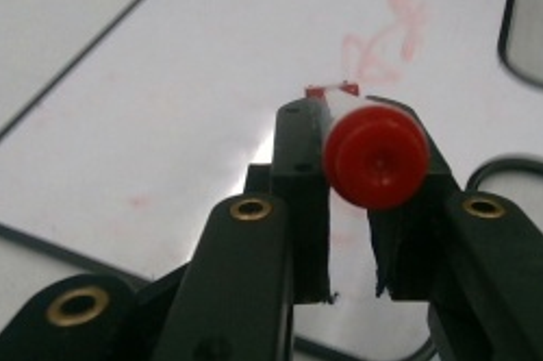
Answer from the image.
The camera sees the red cap near (x=376, y=148) at a depth of 2.9 inches.
